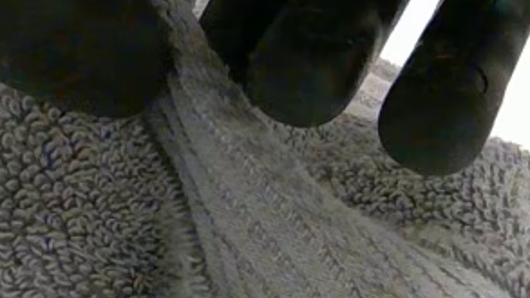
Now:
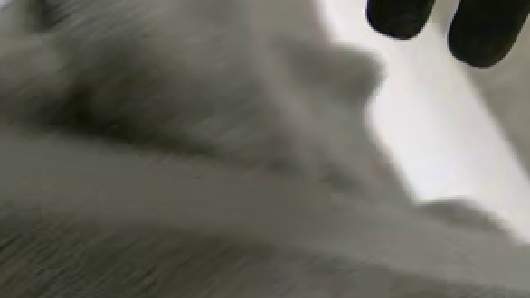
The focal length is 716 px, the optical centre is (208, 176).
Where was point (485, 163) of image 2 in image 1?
out of view
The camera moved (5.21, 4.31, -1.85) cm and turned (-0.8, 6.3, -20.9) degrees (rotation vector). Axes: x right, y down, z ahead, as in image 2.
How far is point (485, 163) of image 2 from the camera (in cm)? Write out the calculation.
Same point in image 1: out of view, so can't triangulate
Depth by eye ~ 58.1 cm
